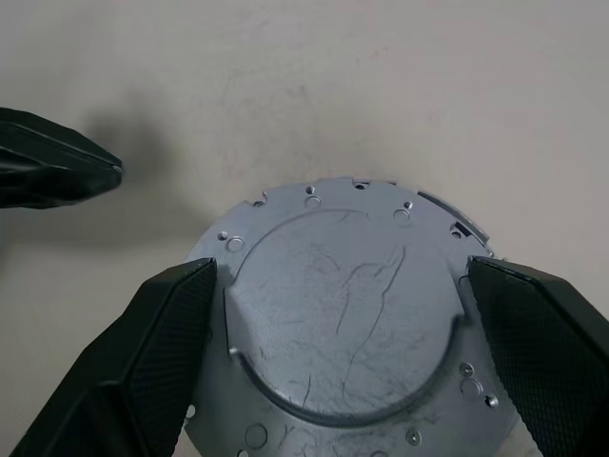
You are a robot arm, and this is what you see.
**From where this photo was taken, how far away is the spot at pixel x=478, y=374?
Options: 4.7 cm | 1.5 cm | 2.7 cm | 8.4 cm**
8.4 cm

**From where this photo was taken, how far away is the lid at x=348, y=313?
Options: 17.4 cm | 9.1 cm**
9.1 cm

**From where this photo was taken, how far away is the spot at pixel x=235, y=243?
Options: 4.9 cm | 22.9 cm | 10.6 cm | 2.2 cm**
10.6 cm

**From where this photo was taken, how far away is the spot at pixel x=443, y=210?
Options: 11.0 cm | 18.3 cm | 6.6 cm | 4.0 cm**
11.0 cm

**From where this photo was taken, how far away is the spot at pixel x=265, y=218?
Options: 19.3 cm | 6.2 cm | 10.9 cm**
10.9 cm

